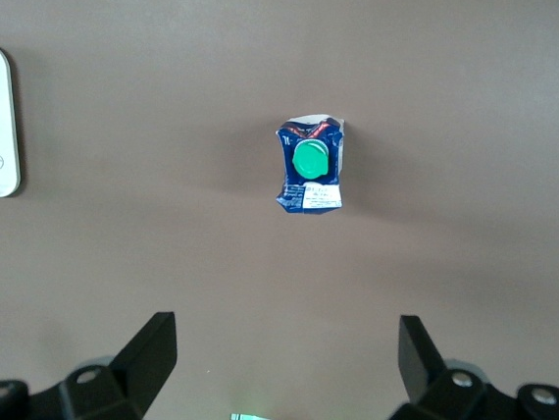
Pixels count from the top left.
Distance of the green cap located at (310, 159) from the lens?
0.329 m
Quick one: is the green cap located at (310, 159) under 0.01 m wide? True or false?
false
